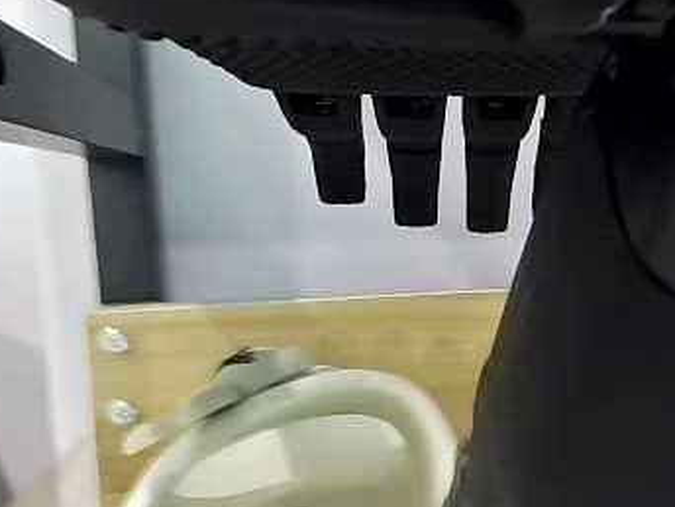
Operator: I want the one farther from the camera, the spot at pixel (381, 73) or the spot at pixel (595, 36).
Robot: My answer is the spot at pixel (381, 73).
Operator: How far away does the spot at pixel (621, 415) sit from the point where this was shot?
Robot: 0.059 metres from the camera.
Operator: If you stretched a string from the spot at pixel (505, 462) straight to the spot at pixel (471, 48), how long would it be?
Robot: ~0.052 metres
Operator: distance camera the spot at pixel (644, 423)
Robot: Maybe 0.058 metres.
Operator: Does the spot at pixel (505, 462) sit beyond the 0.1 metres mark from the camera? Return a boolean.
Robot: False
Operator: Along the viewing direction, how far away is the spot at pixel (471, 48)?
Robot: It's roughly 0.066 metres from the lens.
Operator: Could you check if the spot at pixel (579, 311) is closer to the camera than 0.04 metres? Return a boolean.
Robot: False
